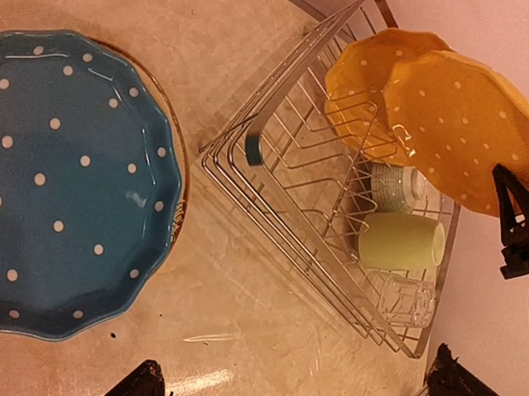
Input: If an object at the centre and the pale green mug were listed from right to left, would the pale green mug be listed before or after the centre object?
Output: before
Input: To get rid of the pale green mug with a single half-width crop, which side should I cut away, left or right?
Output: right
